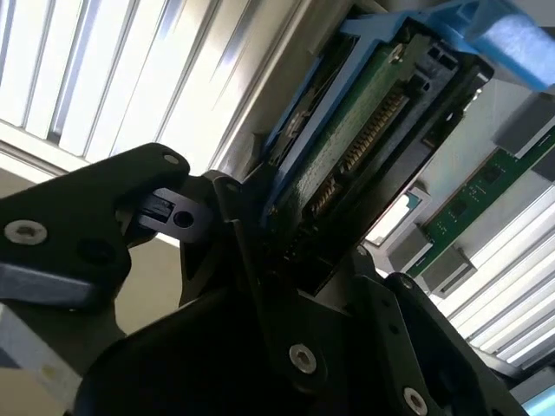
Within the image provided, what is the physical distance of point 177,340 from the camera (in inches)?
2.43

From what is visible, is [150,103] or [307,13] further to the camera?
[150,103]

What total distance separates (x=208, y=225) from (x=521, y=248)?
0.938ft

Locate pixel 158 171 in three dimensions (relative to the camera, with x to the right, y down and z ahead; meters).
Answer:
(-0.033, -0.011, 0.094)

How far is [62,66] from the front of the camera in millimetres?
207

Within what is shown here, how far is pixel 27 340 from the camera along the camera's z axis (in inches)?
2.18

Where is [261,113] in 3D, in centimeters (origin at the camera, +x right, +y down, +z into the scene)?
(-1.1, -6.3, 22.1)

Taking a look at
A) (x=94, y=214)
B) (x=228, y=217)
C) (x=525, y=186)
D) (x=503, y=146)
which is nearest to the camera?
(x=94, y=214)

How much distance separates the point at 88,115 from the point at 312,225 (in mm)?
198

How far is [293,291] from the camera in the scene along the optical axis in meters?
0.08

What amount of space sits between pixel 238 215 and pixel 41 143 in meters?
0.20

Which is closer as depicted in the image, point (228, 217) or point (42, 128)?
point (228, 217)

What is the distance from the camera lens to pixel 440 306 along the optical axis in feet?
1.03

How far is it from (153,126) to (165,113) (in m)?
0.01

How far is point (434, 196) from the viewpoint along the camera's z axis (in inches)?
9.74

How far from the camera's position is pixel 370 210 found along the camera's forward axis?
86mm

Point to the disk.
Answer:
(364, 131)

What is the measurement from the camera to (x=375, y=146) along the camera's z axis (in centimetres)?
7.7
